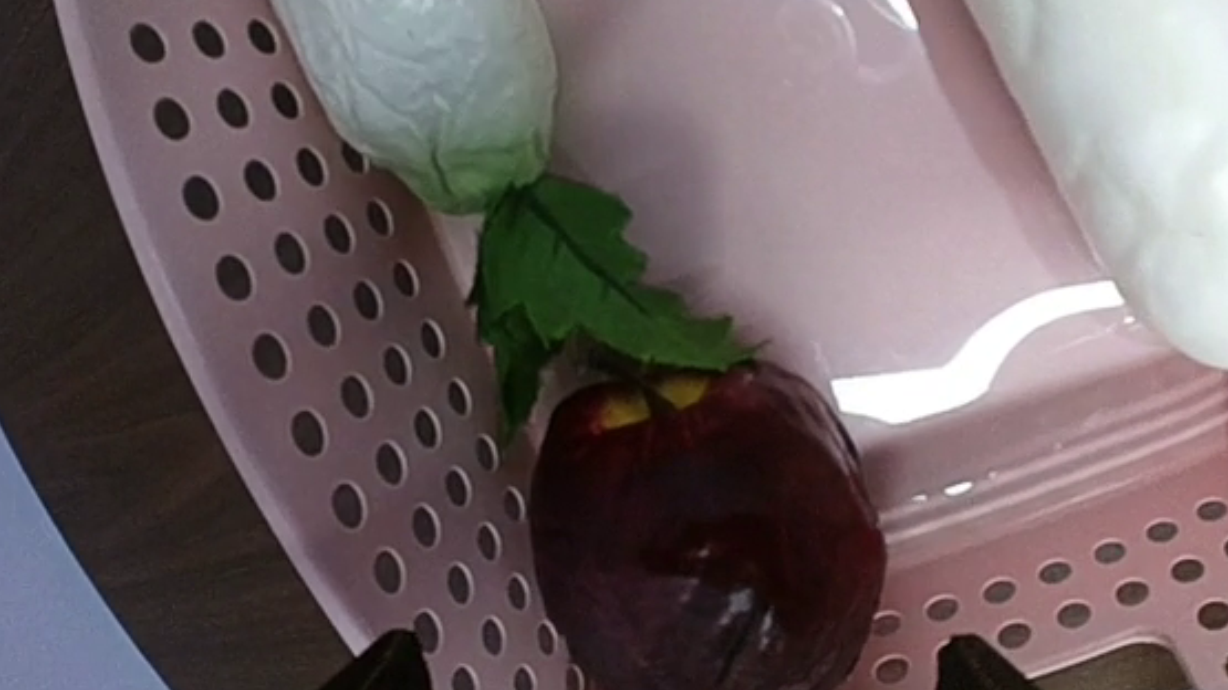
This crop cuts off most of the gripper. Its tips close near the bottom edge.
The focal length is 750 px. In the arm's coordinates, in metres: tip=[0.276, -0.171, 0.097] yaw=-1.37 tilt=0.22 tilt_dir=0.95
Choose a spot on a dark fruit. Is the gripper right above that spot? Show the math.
Dark fruit: at (711, 549)
Spot straight below the gripper: (707, 563)
Offset right in the image ≈ 0.001 m
Offset up in the image ≈ 0.002 m
Image right, in the arm's axes = (cos(yaw), sin(yaw)) = (cos(-1.37), sin(-1.37)) = (0.199, -0.980)
Image up, in the arm's axes = (-sin(yaw), cos(yaw)) = (0.980, 0.199)
Move = offset right × image right + offset up × image up = 0.001 × (0.199, -0.980) + 0.002 × (0.980, 0.199) = (0.002, -0.001) m
New position = tip + move = (0.276, -0.171) + (0.002, -0.001) = (0.278, -0.172) m
Distance to move = √(0.002² + (-0.001)²) = 0.002 m
Lined up (within 0.02 m)? 0.002 < 0.02, so yes
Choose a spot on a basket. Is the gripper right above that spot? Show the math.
Basket: at (215, 251)
Spot straight below the gripper: (707, 563)
Offset right in the image ≈ -0.082 m
Offset up in the image ≈ 0.054 m
Image right, in the arm's axes = (cos(yaw), sin(yaw)) = (cos(-1.37), sin(-1.37)) = (0.199, -0.980)
Image up, in the arm's axes = (-sin(yaw), cos(yaw)) = (0.980, 0.199)
Move = offset right × image right + offset up × image up = -0.082 × (0.199, -0.980) + 0.054 × (0.980, 0.199) = (0.037, 0.091) m
New position = tip + move = (0.276, -0.171) + (0.037, 0.091) = (0.313, -0.080) m
Distance to move = √(0.037² + 0.091²) = 0.098 m
Lined up (within 0.02 m)? 0.098 ≥ 0.02, so no
